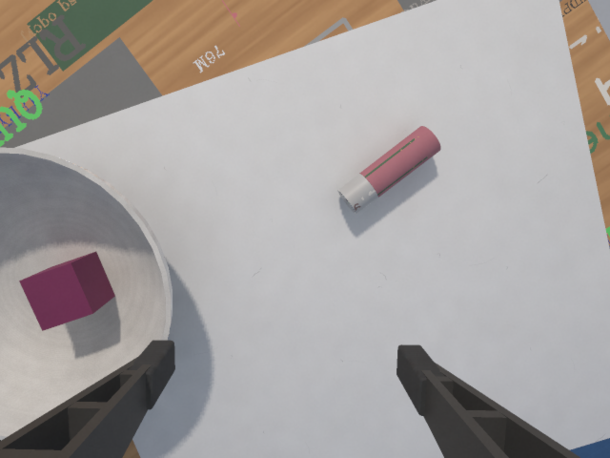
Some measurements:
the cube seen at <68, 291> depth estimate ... 23.3 cm.
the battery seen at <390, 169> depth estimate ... 25.6 cm.
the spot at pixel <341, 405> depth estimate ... 30.2 cm.
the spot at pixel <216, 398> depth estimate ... 29.3 cm.
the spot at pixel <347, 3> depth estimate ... 26.0 cm.
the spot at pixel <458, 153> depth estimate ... 28.0 cm.
